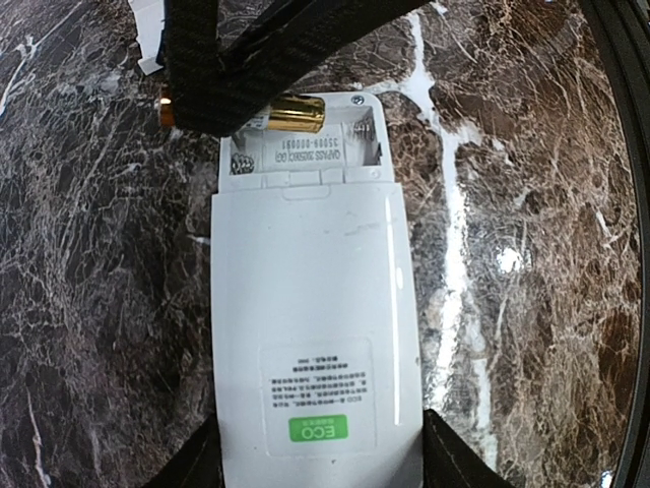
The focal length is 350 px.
Is the separation between the green sticker at x=308, y=429 and the tool tip below 0.03 m?
a) No b) Yes
-> b
